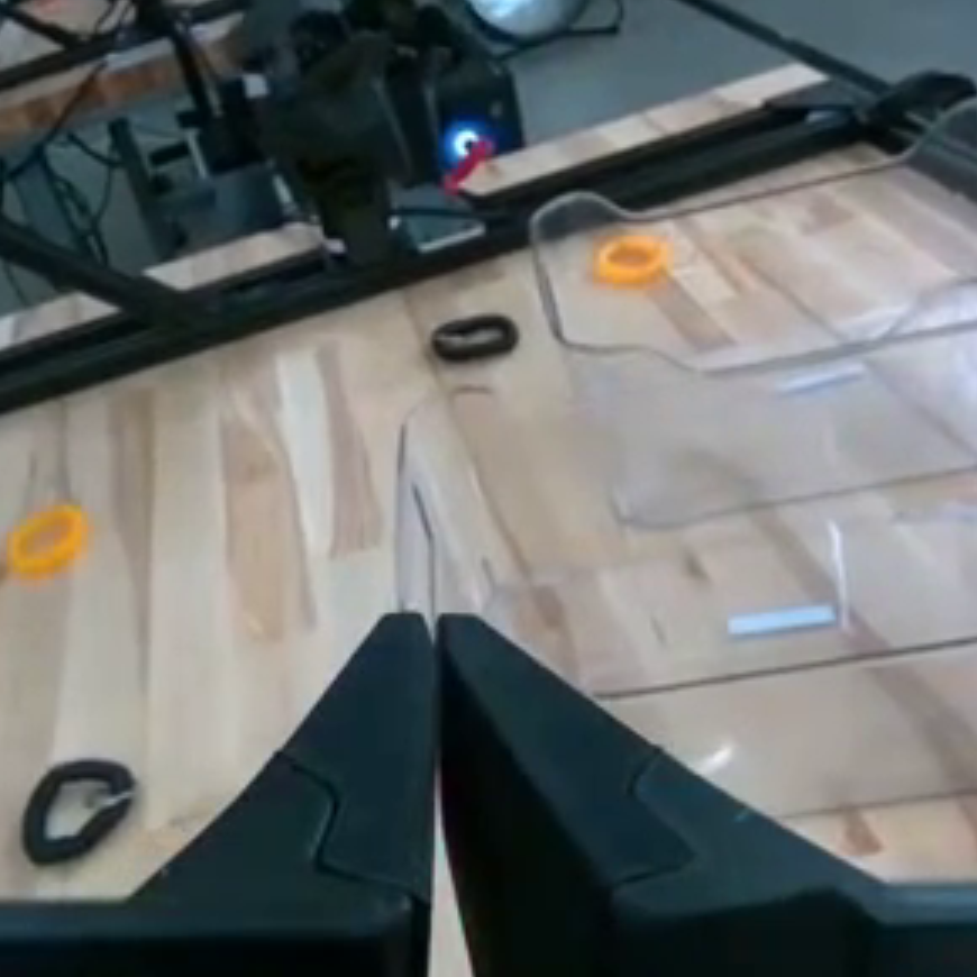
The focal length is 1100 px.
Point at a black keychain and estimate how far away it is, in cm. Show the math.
Location: (48, 847)
Opposite edges: (26, 855), (117, 765)
Span in the image = √((117 − 26)² + (855 − 765)²) = 128 px
True span ≈ 5.2 cm
Depth = focal length × true span / span in the image = 1100 × 5.2 / 128 = 44.7 cm
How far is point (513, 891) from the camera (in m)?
0.081
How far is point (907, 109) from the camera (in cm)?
74.7
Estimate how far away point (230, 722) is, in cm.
49.4
